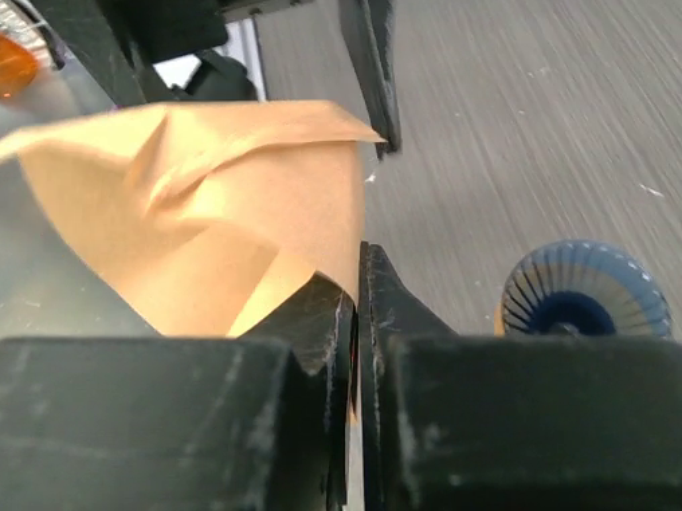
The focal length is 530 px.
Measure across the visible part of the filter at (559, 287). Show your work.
Actual span ≈ 8.8 cm
Opposite edges: (505, 286), (660, 289)
Span in pixels = √((660 − 505)² + (289 − 286)²) = 155 px
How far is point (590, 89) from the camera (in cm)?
59.9
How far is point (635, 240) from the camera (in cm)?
51.3
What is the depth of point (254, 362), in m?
0.034
